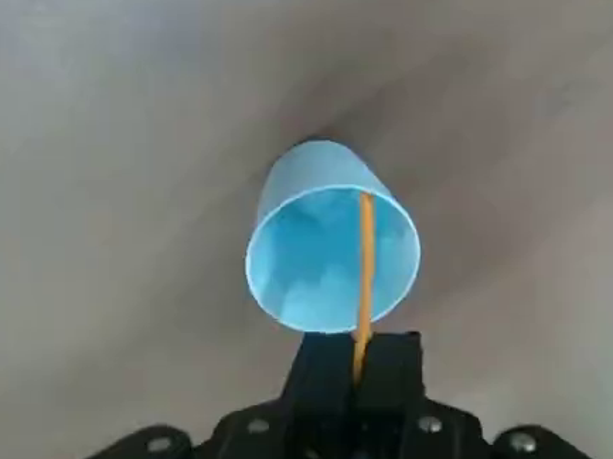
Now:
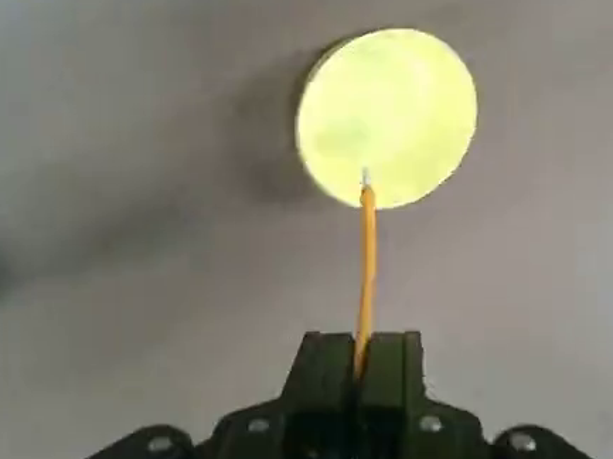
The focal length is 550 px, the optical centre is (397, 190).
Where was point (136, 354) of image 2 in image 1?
[537, 260]
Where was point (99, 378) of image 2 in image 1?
[503, 292]
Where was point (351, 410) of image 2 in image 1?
on the gripper
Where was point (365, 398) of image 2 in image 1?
on the gripper
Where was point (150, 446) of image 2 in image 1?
on the gripper
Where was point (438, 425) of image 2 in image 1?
on the gripper
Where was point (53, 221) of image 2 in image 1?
[460, 116]
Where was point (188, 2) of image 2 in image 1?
out of view
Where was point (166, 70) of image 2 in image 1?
out of view
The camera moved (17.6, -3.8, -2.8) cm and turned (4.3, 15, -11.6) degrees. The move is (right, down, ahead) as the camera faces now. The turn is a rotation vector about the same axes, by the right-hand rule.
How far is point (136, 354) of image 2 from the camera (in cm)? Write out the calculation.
Same point in image 1: (537, 260)
Lens distortion: small
Without the rotation = (537, 260) rotated by (-4.3, -15, 11.6) degrees = (371, 312)
Shift in x = 371 − 136 = 235 px
Pixels from centre = 371 − 397 = -26 px
Depth = (focal length × move right − pixels from centre × move ahead) / shift = (550 × 17.6 − (-26) × (-2.8)) / 235 = (9680 − 72.8) / 235 = 9607.2 / 235 = 40.9 cm
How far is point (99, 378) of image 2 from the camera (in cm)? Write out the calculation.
Same point in image 1: (503, 292)
Lens distortion: small
Without the rotation = (503, 292) rotated by (-4.3, -15, 11.6) degrees = (332, 339)
Shift in x = 332 − 99 = 233 px
Pixels from centre = 332 − 397 = -65 px
Depth = (focal length × move right − pixels from centre × move ahead) / shift = (550 × 17.6 − (-65) × (-2.8)) / 233 = (9680 − 182) / 233 = 9498 / 233 = 40.8 cm
